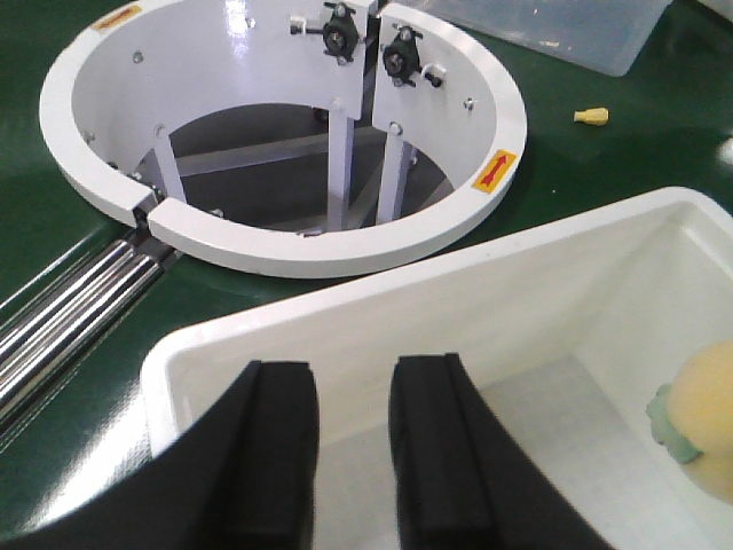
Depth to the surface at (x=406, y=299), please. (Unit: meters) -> 0.334 m
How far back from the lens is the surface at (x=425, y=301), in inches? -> 13.7 in
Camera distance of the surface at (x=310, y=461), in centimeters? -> 9.4 cm
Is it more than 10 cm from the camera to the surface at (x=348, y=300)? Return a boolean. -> True
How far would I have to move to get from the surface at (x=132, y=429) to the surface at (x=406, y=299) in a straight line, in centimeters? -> 31.3 cm
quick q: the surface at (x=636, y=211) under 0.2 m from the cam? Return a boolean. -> False
